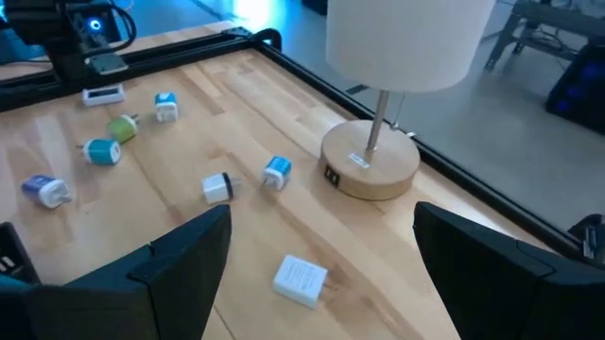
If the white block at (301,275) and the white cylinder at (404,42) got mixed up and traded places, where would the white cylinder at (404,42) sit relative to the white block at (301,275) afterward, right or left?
left

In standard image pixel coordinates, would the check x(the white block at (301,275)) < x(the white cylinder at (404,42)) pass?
yes

